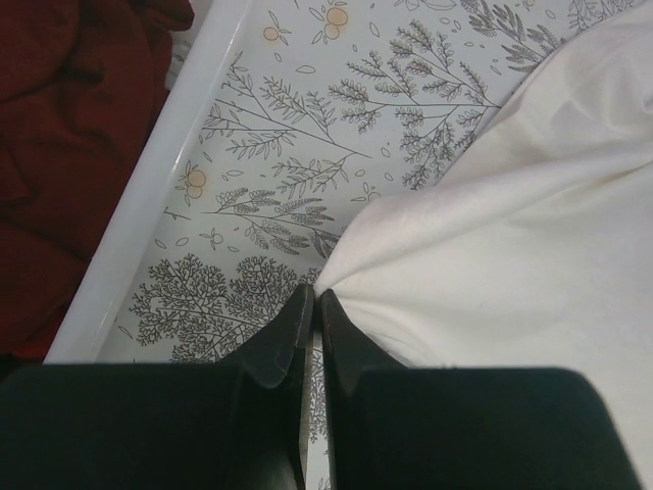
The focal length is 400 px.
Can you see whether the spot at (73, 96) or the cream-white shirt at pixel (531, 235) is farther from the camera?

Looks like the cream-white shirt at pixel (531, 235).

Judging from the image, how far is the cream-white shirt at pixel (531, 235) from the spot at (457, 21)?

The distance is about 14.3 centimetres.

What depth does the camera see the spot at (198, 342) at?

Roughly 23.0 centimetres.

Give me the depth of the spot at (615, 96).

The depth is 25.4 centimetres.

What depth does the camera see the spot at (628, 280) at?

Looks like 25.2 centimetres.

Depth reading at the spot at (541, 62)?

26.1 centimetres or so.

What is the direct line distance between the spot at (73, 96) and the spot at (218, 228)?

Straight line: 9.5 centimetres.

